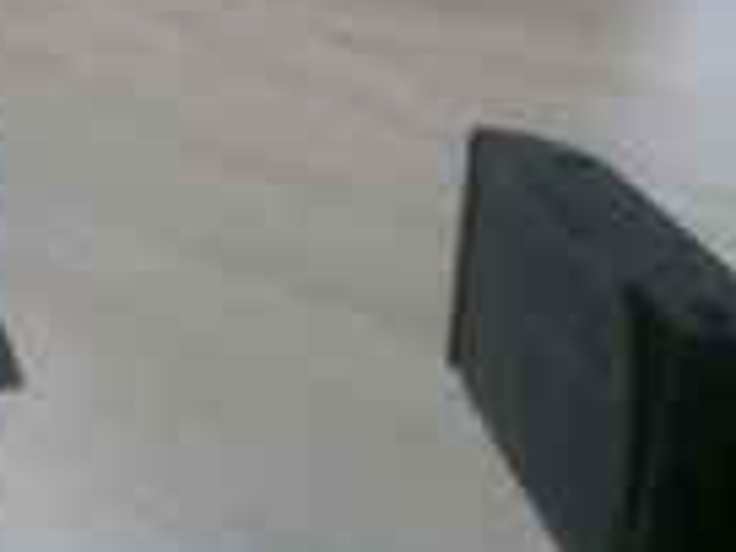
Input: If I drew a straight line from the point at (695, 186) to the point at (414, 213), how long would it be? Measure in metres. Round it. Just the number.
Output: 0.04
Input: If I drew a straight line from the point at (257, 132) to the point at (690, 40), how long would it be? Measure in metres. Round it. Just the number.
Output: 0.07
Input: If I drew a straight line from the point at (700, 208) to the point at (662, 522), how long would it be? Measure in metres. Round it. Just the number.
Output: 0.10
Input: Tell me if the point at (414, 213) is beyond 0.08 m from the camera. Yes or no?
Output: Yes.
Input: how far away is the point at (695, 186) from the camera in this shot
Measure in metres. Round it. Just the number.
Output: 0.17
